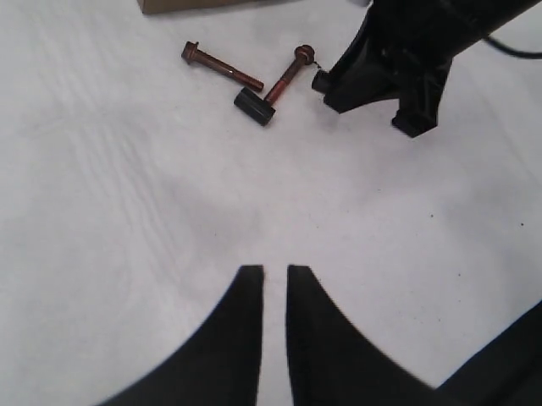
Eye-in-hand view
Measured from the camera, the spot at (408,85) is 0.28m away.
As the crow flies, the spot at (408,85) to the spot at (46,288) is 0.29m.
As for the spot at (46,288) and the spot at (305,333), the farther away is the spot at (46,288).
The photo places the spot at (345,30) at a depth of 0.44m.
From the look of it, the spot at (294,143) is 0.39m from the camera.
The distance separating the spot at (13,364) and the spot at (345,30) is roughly 0.41m.
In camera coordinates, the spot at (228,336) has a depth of 0.08m.
